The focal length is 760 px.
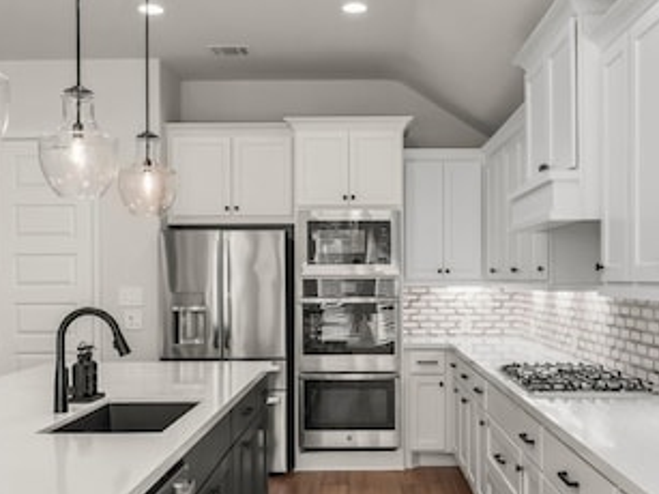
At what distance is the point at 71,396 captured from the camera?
9.24 ft

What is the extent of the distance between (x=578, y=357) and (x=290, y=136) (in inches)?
99.4

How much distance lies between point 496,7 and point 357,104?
7.75 ft

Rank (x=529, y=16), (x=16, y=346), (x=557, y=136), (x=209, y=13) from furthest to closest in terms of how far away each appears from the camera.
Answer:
(x=16, y=346) → (x=209, y=13) → (x=529, y=16) → (x=557, y=136)

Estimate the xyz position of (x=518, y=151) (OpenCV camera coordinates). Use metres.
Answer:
(1.12, -0.56, 4.46)

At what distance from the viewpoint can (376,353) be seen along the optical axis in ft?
17.4

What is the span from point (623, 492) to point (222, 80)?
193 inches

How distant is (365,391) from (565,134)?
2.80 m

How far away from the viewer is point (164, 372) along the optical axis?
377 centimetres

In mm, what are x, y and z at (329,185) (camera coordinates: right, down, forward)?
(3, -430, 5366)

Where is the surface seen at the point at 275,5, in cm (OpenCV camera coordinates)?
(-30, -138, 438)

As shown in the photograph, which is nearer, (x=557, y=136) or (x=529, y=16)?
(x=557, y=136)

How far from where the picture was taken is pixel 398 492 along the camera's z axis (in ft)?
15.7

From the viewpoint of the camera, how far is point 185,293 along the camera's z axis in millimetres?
5224

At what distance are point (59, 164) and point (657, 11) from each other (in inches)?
90.1

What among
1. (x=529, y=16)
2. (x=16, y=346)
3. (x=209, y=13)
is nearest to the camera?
(x=529, y=16)

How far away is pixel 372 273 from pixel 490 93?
146cm

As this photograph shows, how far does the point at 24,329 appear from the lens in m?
5.34

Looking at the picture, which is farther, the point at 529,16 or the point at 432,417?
the point at 432,417

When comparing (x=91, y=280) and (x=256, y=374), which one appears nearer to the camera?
(x=256, y=374)

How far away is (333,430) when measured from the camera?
5.29 metres

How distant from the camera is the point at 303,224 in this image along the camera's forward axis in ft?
17.6

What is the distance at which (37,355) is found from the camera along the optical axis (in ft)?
17.4
